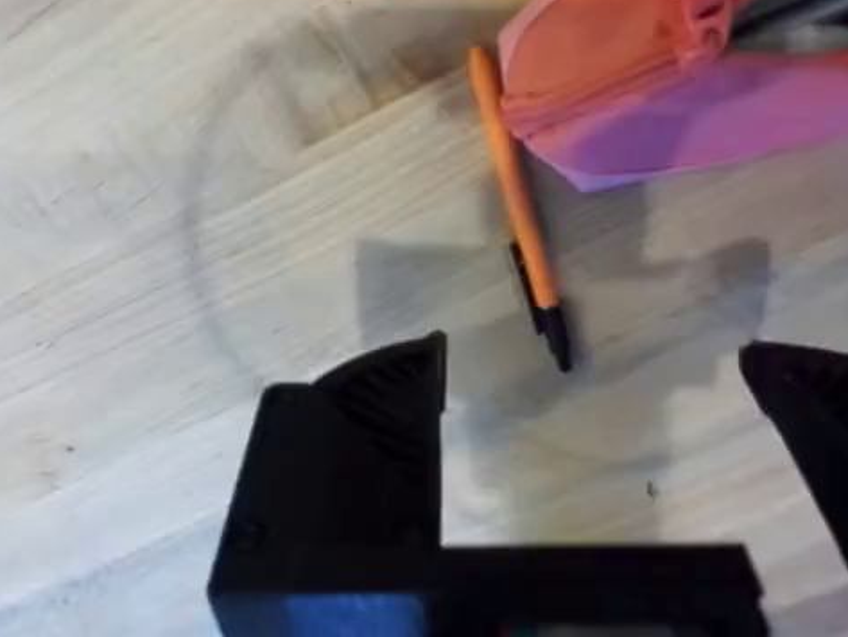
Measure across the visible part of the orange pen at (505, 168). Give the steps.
Real span ~ 14.6 cm
Edges: (473, 49), (562, 371)
Apparent span = sqrt((562 - 473)**2 + (371 - 49)**2) = 334 px
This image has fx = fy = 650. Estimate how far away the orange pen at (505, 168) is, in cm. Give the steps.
Depth = focal length * real span / apparent span = 650 * 14.6 / 334 = 28.4 cm
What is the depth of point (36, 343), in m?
0.308
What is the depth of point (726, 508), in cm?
33.2
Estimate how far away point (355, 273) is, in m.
0.299
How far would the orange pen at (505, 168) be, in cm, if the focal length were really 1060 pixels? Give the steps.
Depth = focal length * real span / apparent span = 1060 * 14.6 / 334 = 46.3 cm
